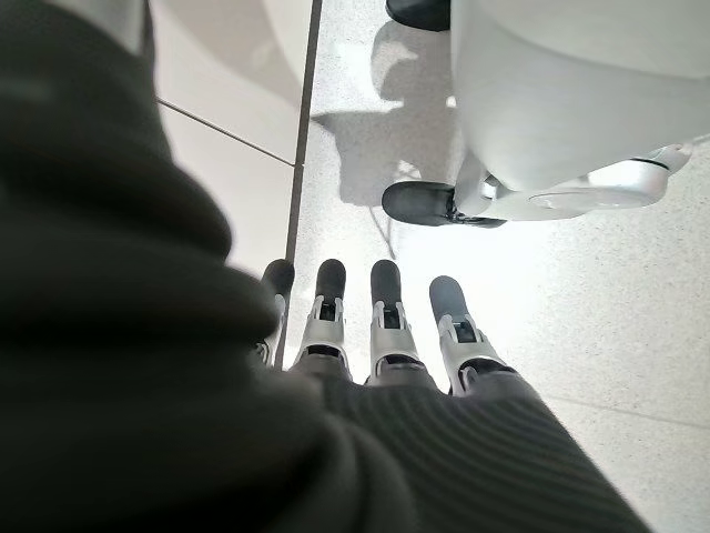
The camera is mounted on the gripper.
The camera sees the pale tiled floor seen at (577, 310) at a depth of 48 centimetres.
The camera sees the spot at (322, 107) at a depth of 56 centimetres.
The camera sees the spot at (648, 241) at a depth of 45 centimetres.
